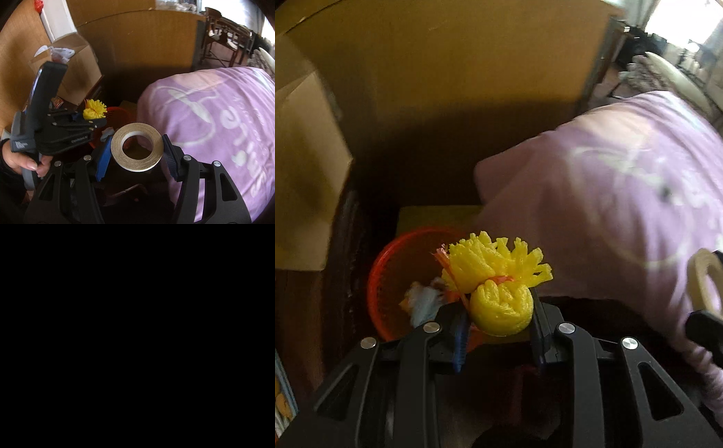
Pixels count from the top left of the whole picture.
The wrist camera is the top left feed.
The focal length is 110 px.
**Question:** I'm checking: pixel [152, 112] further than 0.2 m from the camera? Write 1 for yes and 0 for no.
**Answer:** 1

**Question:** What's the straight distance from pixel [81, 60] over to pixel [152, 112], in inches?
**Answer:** 12.6 in

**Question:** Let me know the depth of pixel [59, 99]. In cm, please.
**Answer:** 40.5 cm

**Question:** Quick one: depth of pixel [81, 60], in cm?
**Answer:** 32.2 cm

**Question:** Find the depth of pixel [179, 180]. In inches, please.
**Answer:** 2.4 in

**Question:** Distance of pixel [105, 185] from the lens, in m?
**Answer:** 0.517 m

